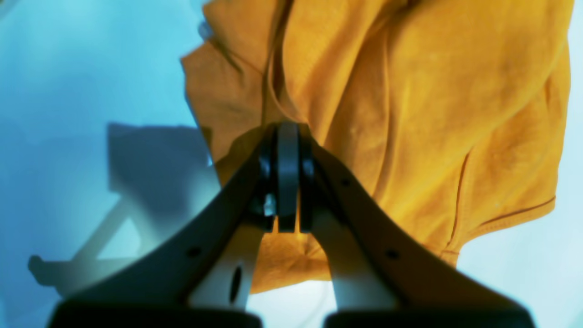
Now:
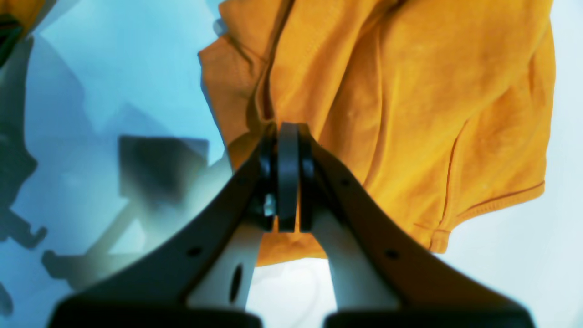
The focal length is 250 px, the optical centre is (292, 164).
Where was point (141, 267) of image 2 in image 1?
on the gripper
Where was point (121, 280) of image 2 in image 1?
on the gripper
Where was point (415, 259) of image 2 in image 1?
on the gripper
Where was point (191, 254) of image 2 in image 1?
on the gripper
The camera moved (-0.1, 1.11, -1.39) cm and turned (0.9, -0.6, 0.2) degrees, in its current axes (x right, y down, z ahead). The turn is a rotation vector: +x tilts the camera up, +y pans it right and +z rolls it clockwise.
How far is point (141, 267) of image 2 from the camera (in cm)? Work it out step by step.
Match in image 1: it moves with the camera, so can't triangulate
Estimated depth: about 5.2 cm
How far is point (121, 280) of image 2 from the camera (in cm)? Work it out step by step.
Match in image 1: it moves with the camera, so can't triangulate
Estimated depth: about 4.9 cm
